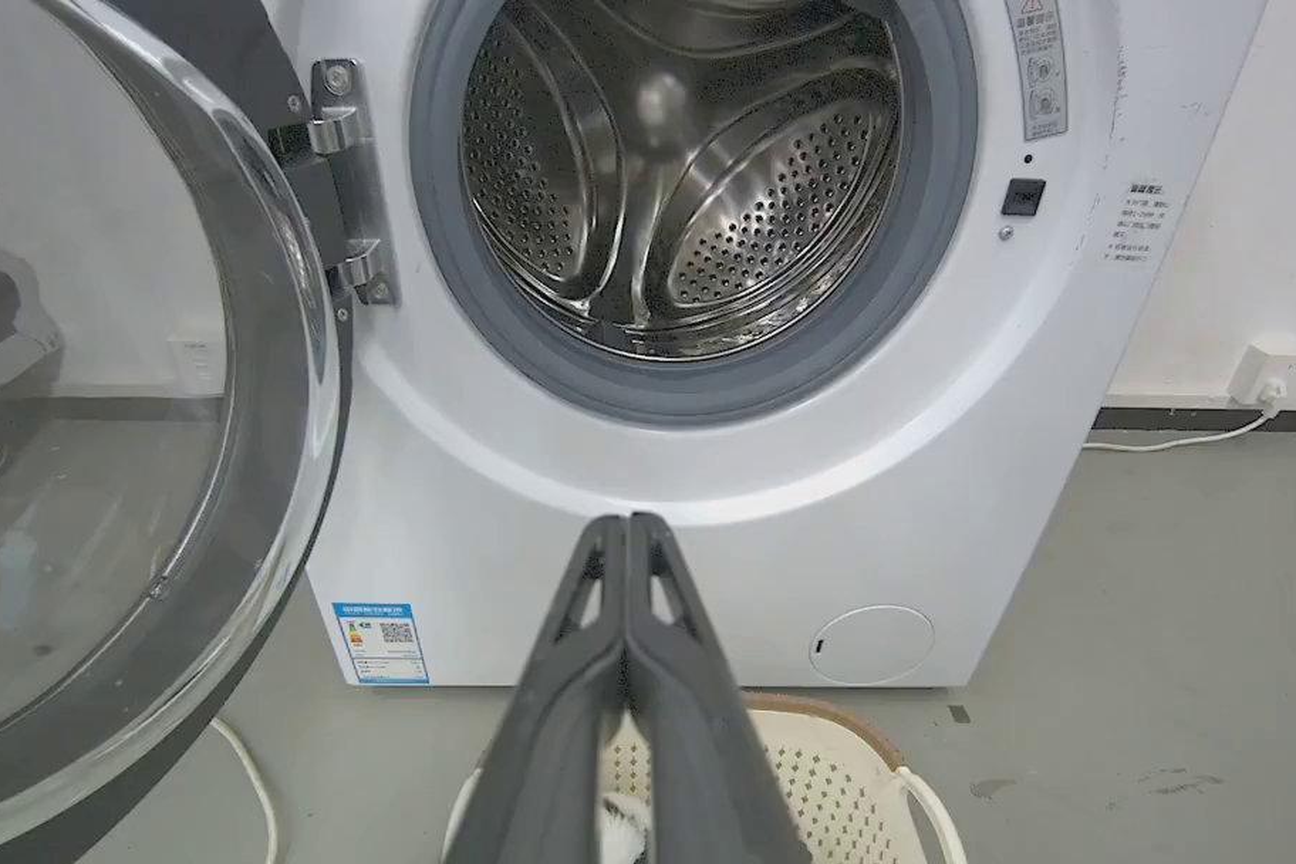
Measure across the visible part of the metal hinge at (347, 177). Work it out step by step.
True size ~ 13.8 cm
Opposite edges: (328, 59), (369, 303)
Apparent size = sqrt((369 - 328)**2 + (303 - 59)**2) = 247 px
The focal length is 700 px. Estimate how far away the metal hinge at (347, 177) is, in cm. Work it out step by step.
Distance from the camera = focal length * true size / apparent size = 700 * 13.8 / 247 = 39.1 cm
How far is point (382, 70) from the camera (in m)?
0.378
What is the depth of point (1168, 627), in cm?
78.3
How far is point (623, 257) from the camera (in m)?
0.803
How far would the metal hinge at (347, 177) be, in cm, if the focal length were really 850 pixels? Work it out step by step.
Distance from the camera = focal length * true size / apparent size = 850 * 13.8 / 247 = 47.5 cm
